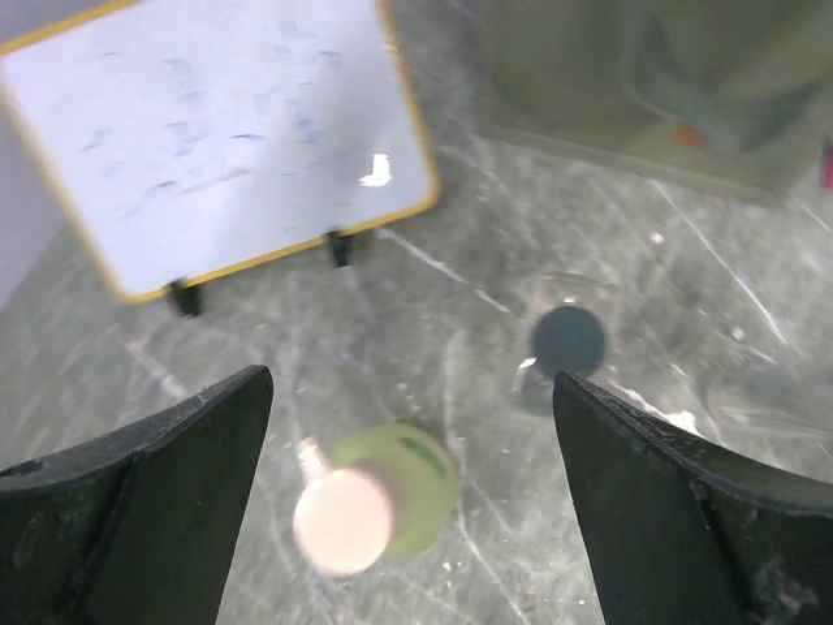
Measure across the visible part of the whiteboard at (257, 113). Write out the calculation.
Physical size ≈ 29.8 cm
Edges: (48, 181), (401, 67)
Size in the image = sqrt((401 - 48)^2 + (181 - 67)^2) = 371 px
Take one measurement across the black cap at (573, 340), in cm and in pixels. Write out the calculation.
Physical size ≈ 3.4 cm
Edges: (531, 344), (605, 338)
Size in the image = sqrt((605 - 531)^2 + (344 - 338)^2) = 74 px
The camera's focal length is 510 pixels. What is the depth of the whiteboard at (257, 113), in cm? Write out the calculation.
Depth = focal length * physical size / size in the image = 510 * 29.8 / 371 = 41.0 cm
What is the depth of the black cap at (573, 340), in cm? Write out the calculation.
Depth = focal length * physical size / size in the image = 510 * 3.4 / 74 = 23.4 cm
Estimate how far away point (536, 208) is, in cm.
42.9
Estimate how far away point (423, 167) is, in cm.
41.0
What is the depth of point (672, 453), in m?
0.087
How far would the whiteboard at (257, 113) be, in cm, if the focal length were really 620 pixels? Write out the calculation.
Depth = focal length * physical size / size in the image = 620 * 29.8 / 371 = 49.8 cm
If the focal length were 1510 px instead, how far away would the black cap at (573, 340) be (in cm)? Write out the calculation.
Depth = focal length * physical size / size in the image = 1510 * 3.4 / 74 = 69.4 cm
